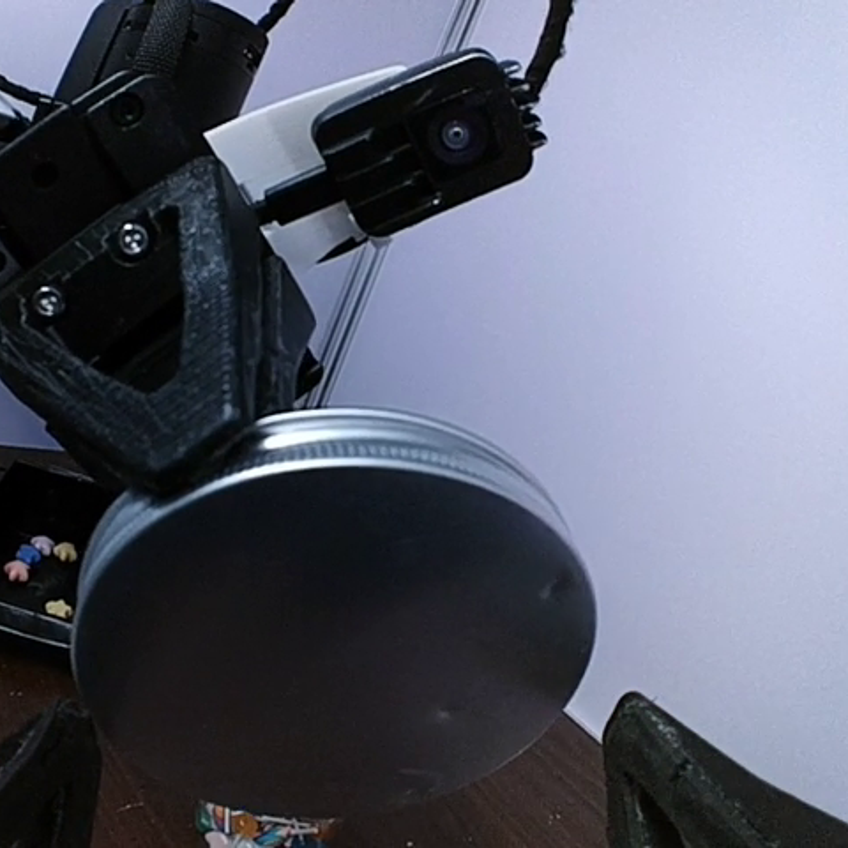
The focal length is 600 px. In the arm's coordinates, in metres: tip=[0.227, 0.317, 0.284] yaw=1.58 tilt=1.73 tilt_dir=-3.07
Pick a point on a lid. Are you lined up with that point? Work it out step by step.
Lid: at (331, 608)
Spot straight below the gripper: (338, 760)
Error right in the image: about -0.014 m
Error up in the image: about -0.010 m (measured in the arm's xy plane; from this camera angle, the point appears above the landing spot)
Image right, in the arm's axes = (cos(yaw), sin(yaw)) = (cos(1.58), sin(1.58)) = (-0.009, 1.000)
Image up, in the arm's axes = (-sin(yaw), cos(yaw)) = (-1.000, -0.009)
Move = error right * image right + error up * image up = -0.014 * (-0.009, 1.000) + (-0.010) * (-1.000, -0.009) = (0.010, -0.014) m
Goal = tip + move = (0.227, 0.317) + (0.010, -0.014) = (0.237, 0.303) m
Length of the move = sqrt(0.010^2 + (-0.014)^2) = 0.017 m
Lined up (within 0.02 m)? 0.017 < 0.02, so yes
